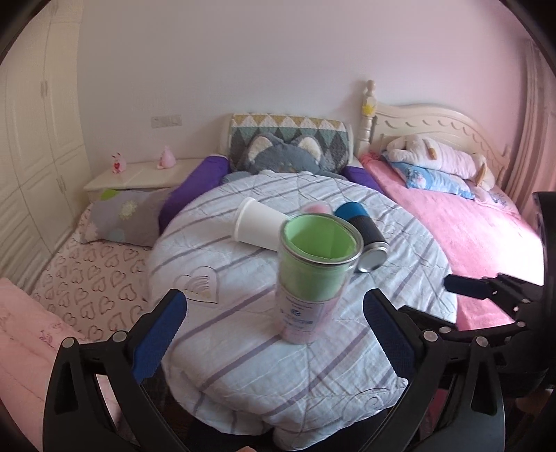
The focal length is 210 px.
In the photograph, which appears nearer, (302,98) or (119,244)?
(119,244)

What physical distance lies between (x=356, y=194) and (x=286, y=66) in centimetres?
101.0

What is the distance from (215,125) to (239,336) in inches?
52.21

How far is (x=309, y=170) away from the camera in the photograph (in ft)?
3.350

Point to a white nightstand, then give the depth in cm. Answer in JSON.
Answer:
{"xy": [138, 177], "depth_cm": 115.6}

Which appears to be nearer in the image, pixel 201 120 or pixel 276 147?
pixel 276 147

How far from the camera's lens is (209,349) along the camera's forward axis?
205 millimetres

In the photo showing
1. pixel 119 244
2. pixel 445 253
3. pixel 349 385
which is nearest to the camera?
pixel 349 385

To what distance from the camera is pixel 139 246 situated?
0.924 metres

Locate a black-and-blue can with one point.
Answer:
[365,236]

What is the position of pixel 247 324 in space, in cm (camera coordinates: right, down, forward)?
(-3.1, 11.3, 23.4)

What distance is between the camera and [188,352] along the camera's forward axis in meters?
0.202

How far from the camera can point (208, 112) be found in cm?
118.3

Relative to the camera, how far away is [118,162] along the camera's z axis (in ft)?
4.003

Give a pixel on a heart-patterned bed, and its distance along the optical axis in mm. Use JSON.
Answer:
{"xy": [93, 278], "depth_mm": 727}

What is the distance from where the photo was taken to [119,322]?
593 mm

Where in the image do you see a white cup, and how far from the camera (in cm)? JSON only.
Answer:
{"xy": [258, 223], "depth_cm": 31.3}

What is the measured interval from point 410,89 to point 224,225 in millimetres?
1490

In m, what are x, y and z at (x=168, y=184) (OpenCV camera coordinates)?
(-0.590, -0.250, 1.090)

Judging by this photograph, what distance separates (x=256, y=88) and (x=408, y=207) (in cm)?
106.1

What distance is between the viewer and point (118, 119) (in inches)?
45.42

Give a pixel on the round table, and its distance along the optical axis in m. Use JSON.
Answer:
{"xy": [243, 365], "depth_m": 0.193}
